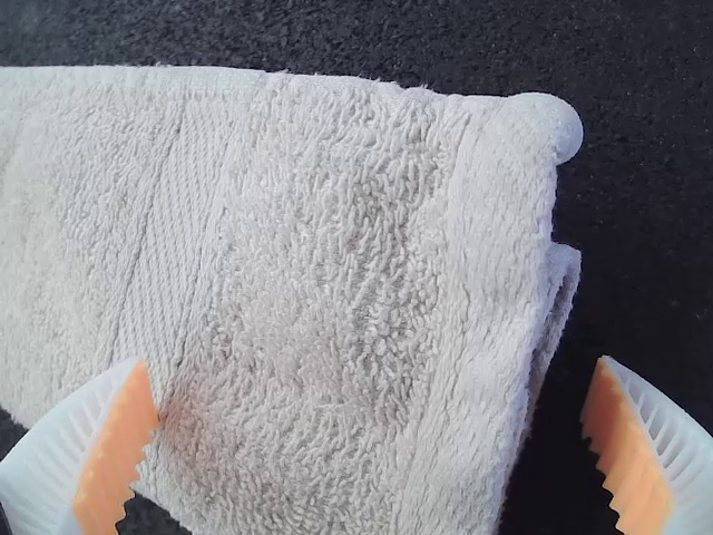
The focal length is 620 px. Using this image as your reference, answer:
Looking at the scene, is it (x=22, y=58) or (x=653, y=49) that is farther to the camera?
(x=22, y=58)

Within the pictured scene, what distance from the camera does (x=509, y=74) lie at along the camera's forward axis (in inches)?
4.67

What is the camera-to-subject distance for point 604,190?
0.366 ft

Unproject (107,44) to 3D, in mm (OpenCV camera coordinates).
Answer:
(-79, -73, 159)

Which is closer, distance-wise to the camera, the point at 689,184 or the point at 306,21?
the point at 689,184

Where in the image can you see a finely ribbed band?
(172, 241)

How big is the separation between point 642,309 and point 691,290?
0.037ft

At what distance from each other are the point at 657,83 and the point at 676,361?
5.7 centimetres

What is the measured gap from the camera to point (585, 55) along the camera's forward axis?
0.372 feet

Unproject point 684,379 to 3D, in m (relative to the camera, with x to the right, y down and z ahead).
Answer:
(0.063, 0.019, 0.104)

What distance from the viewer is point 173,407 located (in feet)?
0.412

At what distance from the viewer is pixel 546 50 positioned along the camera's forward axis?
11.6 cm

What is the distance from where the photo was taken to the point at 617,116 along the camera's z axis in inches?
4.36

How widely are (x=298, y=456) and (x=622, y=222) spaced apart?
0.077m

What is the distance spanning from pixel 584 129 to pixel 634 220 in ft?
0.068

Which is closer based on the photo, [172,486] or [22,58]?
[172,486]

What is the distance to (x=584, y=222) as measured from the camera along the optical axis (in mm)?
113

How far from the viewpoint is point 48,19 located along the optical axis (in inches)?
6.86
